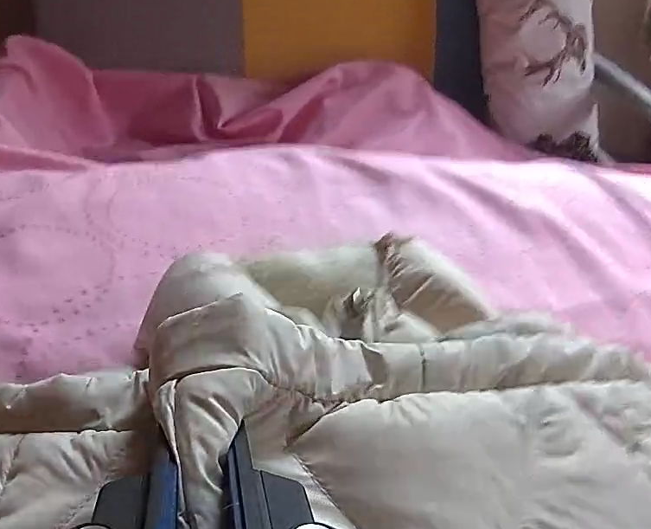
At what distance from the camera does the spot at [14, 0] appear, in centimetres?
97.0 centimetres.
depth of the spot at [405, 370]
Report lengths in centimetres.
22.1 centimetres.
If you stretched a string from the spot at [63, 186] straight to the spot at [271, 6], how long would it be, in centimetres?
65.9 centimetres.
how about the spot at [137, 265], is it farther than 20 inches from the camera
No.
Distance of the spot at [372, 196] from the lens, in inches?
16.7 inches.
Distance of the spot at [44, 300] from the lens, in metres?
0.300 metres.
